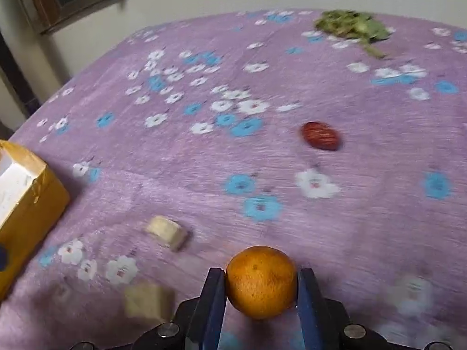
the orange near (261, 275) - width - 27 millimetres
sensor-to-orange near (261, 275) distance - 105 millimetres
